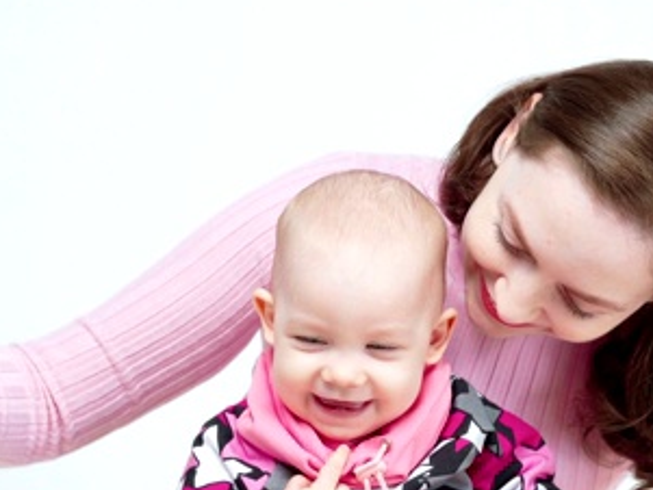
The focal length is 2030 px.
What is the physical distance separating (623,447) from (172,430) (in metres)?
1.58

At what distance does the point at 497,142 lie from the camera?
2.42 metres

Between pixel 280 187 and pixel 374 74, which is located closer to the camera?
pixel 280 187

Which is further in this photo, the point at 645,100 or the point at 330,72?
the point at 330,72

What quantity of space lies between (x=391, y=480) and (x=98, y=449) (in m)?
1.80

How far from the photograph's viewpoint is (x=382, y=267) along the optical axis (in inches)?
82.6

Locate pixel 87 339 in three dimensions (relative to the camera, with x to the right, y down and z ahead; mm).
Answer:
(-290, 115, 2473)

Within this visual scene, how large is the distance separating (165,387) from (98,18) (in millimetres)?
2382

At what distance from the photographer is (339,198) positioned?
2.15 m

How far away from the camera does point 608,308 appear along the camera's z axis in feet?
7.44

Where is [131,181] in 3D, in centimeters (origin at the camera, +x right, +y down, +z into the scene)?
(-43, -14, 446)

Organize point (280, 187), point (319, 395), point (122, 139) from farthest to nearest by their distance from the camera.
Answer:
point (122, 139) > point (280, 187) > point (319, 395)

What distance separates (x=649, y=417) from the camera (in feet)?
8.23

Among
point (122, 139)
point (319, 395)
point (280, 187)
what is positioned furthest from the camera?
point (122, 139)

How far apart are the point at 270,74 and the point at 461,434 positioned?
8.51ft

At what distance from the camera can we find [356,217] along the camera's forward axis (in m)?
2.13

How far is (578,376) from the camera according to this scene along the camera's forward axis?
258 centimetres

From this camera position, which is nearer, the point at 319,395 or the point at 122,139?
the point at 319,395

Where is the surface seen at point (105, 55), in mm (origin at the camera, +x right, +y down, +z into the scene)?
(-512, -440, 4723)

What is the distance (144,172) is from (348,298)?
2.44m

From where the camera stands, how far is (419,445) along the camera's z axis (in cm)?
217

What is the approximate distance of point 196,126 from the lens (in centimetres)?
461

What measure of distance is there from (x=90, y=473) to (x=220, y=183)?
34.7 inches
